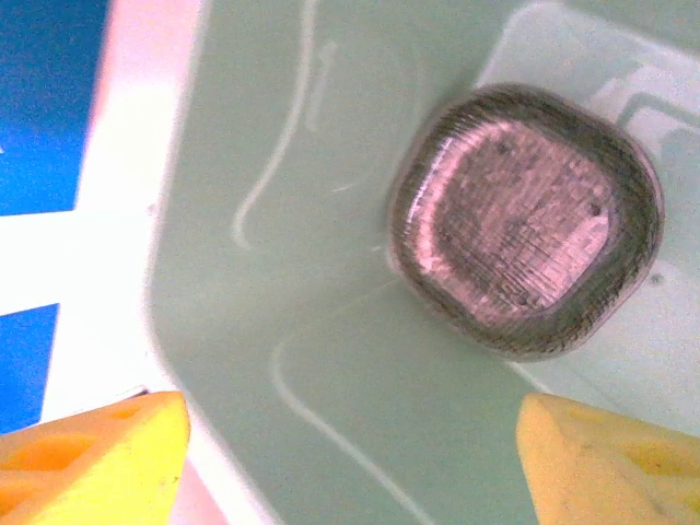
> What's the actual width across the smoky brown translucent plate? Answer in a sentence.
For the smoky brown translucent plate, the width is 5.9 inches.
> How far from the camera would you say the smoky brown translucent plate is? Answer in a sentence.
From where the picture was taken, the smoky brown translucent plate is about 9.9 inches away.
